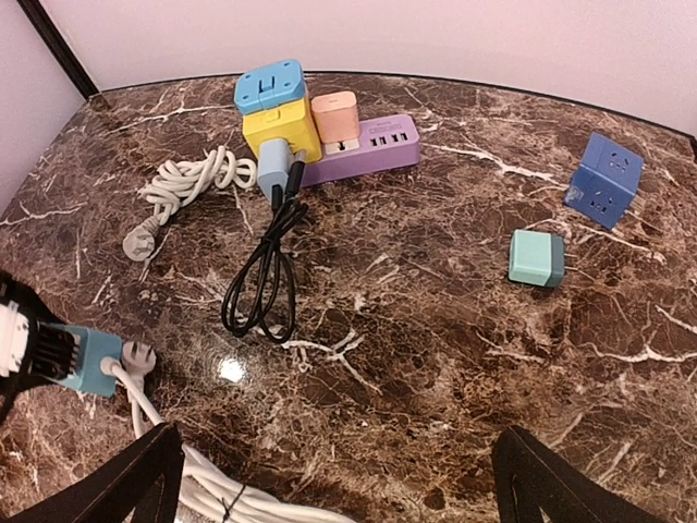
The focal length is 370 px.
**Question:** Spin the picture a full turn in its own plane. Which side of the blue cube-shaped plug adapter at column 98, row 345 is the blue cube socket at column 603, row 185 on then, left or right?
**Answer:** right

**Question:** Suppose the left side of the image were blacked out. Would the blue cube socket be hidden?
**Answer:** no

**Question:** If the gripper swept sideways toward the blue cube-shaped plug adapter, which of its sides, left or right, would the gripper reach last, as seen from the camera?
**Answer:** left

